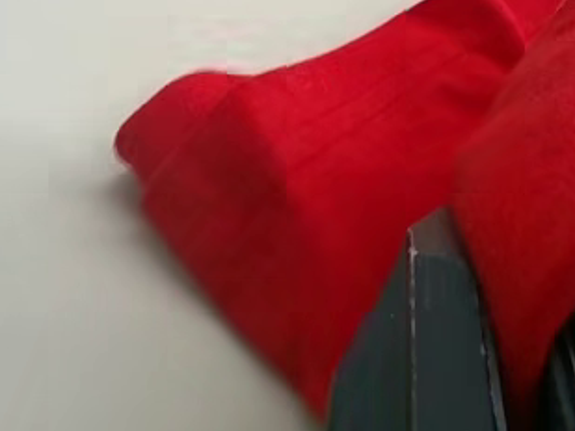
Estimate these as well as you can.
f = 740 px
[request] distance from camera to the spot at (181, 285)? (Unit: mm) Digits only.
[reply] 131
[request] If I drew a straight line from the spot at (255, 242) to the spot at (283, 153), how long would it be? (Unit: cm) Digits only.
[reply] 1.8
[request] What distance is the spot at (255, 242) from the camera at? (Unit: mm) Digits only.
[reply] 134
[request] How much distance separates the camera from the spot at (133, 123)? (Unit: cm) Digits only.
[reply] 14.3
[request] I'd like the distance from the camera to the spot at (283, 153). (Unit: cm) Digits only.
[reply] 14.0
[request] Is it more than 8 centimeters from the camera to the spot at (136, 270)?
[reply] Yes
